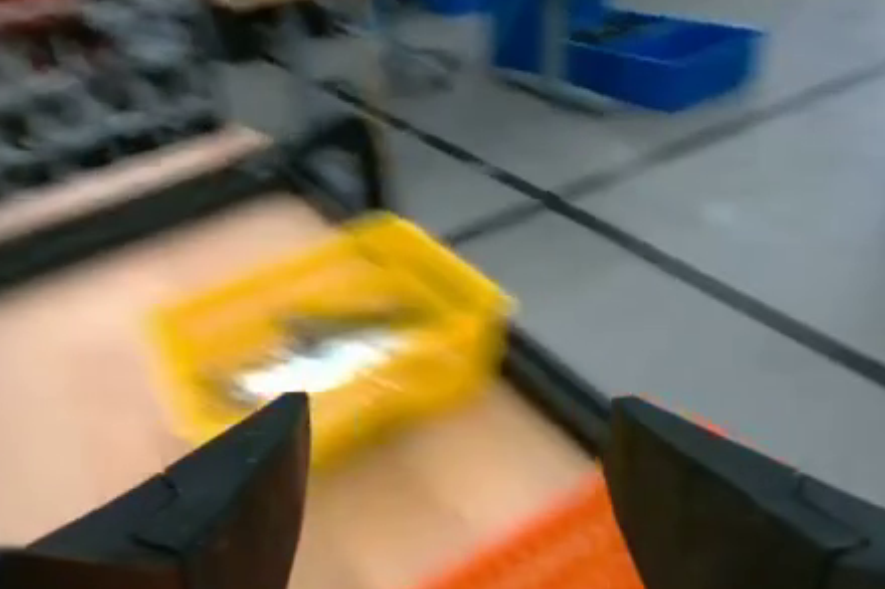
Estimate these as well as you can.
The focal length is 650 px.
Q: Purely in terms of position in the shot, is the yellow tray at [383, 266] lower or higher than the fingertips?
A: Higher
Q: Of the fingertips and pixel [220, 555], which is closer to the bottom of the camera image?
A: Pixel [220, 555]
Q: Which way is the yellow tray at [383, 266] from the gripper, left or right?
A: Left
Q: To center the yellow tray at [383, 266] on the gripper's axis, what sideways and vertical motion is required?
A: Left: 1.5 cm and down: 5.6 cm
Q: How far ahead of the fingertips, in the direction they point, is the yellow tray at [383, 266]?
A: ~26.9 cm
